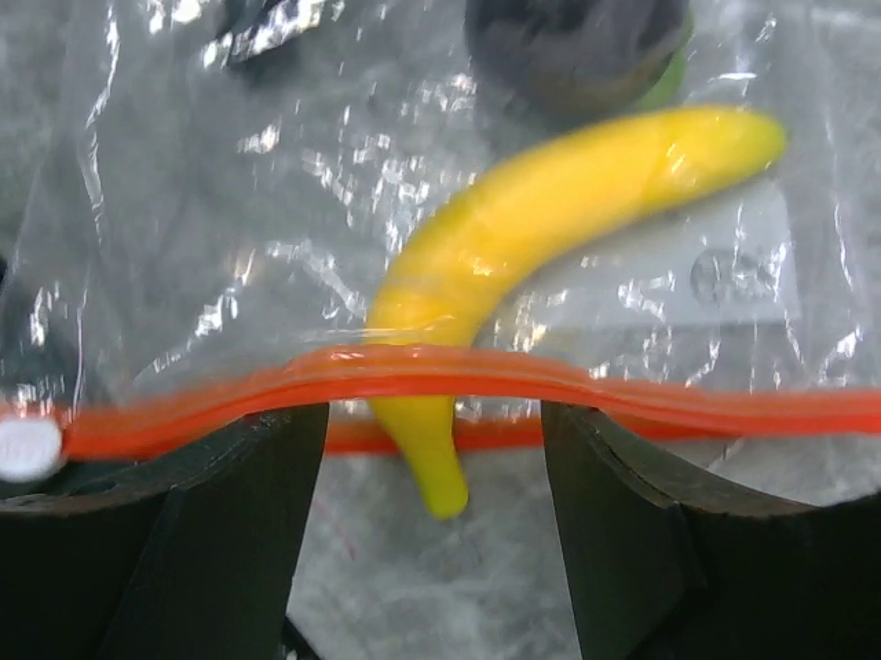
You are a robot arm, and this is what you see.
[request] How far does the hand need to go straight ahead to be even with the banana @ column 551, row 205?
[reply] 49 millimetres
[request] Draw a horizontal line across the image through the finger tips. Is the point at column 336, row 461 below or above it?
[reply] below
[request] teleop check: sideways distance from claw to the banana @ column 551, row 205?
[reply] 34 millimetres to the right
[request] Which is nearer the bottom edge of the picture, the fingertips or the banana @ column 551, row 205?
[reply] the fingertips
